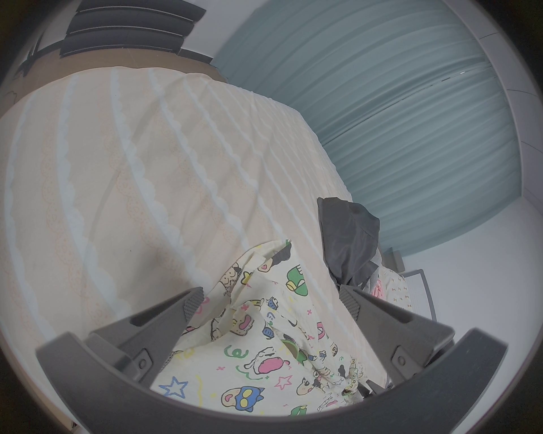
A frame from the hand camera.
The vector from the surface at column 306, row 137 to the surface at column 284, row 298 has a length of 796 mm.
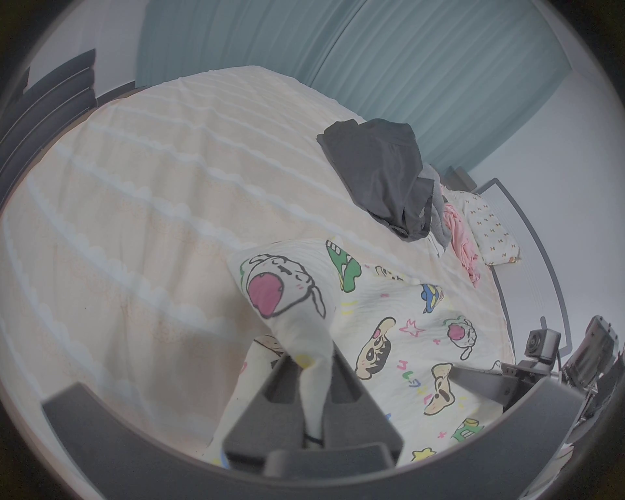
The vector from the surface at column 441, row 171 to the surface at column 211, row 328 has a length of 2129 mm.
